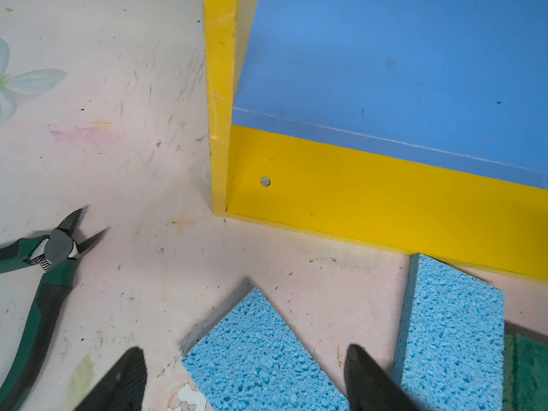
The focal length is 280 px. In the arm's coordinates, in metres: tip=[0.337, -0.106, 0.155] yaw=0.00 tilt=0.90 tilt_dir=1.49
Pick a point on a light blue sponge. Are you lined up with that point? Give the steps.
Light blue sponge: at (264, 360)
Where the gripper would land if lowered vertically: (220, 345)
Error right in the image: about 0.033 m
Error up in the image: about -0.009 m
Image right, in the arm's axes = (cos(yaw), sin(yaw)) = (cos(0.00), sin(0.00)) = (1.000, 0.000)
Image up, in the arm's axes = (-sin(yaw), cos(yaw)) = (0.000, 1.000)
Move = error right * image right + error up * image up = 0.033 * (1.000, 0.000) + (-0.009) * (0.000, 1.000) = (0.033, -0.009) m
Target = tip + move = (0.337, -0.106) + (0.033, -0.009) = (0.370, -0.115) m
Distance to move = sqrt(0.033^2 + (-0.009)^2) = 0.034 m
Lined up (within 0.02 m)? 0.034 >= 0.02, so no
